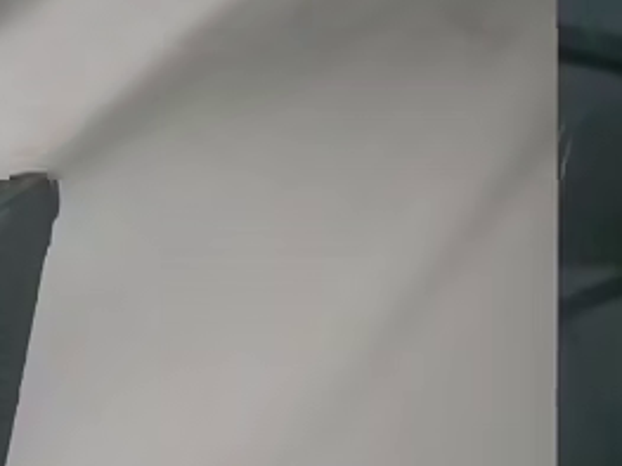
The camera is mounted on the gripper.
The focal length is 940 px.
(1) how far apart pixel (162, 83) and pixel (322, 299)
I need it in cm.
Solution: 8.8 centimetres
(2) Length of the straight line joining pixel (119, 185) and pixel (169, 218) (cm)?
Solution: 1.9 centimetres
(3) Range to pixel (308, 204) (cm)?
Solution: 28.3 centimetres
